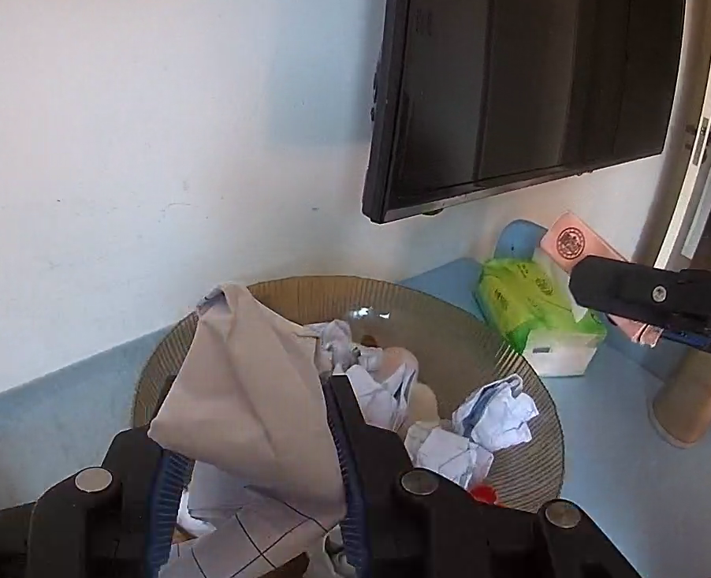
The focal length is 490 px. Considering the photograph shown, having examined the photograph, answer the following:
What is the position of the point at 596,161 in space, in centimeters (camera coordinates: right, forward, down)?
(31.6, 55.3, -15.4)

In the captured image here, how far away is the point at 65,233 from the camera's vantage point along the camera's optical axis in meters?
0.259

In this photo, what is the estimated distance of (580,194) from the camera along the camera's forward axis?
2.873 ft

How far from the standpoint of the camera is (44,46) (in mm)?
196

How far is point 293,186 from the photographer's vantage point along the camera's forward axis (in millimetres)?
373

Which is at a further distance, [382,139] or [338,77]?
[338,77]

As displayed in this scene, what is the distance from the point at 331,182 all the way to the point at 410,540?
0.354m

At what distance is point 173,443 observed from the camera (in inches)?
3.46

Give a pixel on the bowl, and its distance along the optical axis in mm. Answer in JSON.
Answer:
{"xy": [535, 378], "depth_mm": 324}

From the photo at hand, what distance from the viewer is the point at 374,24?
34.7 centimetres

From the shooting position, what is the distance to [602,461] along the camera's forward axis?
36.2 centimetres

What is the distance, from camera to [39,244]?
250 mm

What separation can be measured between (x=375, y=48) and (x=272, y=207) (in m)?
0.157

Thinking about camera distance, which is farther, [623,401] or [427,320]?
[623,401]

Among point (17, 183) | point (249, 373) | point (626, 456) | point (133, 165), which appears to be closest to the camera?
point (249, 373)

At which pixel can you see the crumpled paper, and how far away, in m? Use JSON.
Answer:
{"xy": [251, 409], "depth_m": 0.096}

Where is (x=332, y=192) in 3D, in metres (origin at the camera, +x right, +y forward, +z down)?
(-0.019, 0.406, -0.081)

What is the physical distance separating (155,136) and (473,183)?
23.0 centimetres

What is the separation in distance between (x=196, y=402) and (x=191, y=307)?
0.282m
